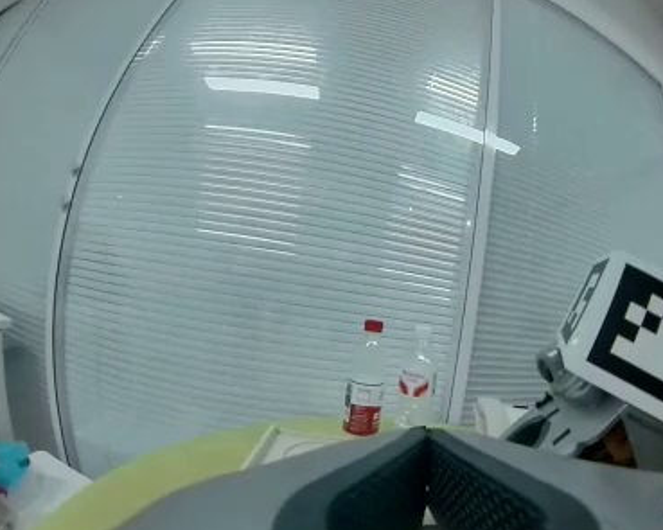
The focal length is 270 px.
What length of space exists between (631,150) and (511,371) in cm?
103.3

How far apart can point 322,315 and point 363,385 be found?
0.729 ft

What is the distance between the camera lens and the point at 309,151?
0.653m

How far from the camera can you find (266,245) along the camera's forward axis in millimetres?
634

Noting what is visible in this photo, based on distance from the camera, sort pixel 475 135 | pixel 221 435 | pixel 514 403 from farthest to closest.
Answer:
pixel 475 135 > pixel 514 403 > pixel 221 435

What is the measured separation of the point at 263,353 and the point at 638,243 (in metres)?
1.263

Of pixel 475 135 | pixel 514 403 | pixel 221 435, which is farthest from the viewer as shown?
pixel 475 135

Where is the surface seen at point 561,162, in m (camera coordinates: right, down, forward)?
(0.676, -0.351, 0.618)

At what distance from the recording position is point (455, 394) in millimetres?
552

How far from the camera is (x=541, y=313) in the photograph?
57.4 cm

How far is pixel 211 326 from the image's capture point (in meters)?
0.622

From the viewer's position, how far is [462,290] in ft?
1.963

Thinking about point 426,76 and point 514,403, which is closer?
point 514,403

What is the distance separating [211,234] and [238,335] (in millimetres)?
232

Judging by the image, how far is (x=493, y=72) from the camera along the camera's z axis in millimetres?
649

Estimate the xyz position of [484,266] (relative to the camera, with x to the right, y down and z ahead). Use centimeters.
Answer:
(37.5, -0.2, 60.0)

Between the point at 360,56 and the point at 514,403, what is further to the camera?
the point at 360,56

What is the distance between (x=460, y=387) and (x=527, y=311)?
0.278 meters

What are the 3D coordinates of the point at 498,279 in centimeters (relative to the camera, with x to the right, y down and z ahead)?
(41.7, 3.0, 59.4)

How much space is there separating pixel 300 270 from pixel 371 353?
0.265 metres

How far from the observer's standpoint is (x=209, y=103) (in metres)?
0.681

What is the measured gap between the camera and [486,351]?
0.576 metres
